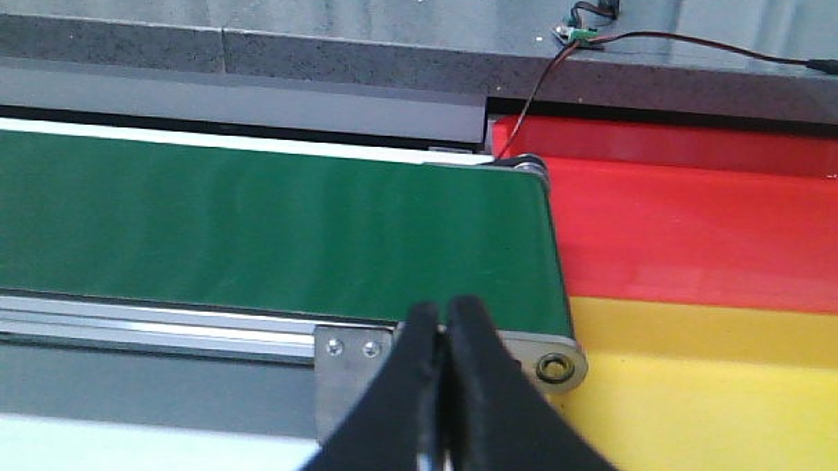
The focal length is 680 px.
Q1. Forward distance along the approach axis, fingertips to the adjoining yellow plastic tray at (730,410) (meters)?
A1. ~0.184 meters

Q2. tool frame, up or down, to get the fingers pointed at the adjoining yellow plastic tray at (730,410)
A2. down

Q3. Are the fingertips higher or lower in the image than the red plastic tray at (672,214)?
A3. lower

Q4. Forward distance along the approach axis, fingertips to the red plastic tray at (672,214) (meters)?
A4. ~0.384 meters

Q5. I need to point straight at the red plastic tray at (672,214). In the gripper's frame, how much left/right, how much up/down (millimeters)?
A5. right by 174 millimeters and down by 148 millimeters

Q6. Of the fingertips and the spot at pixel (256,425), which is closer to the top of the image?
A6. the fingertips

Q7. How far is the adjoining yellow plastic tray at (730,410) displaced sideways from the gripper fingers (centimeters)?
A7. right by 14.2 centimeters

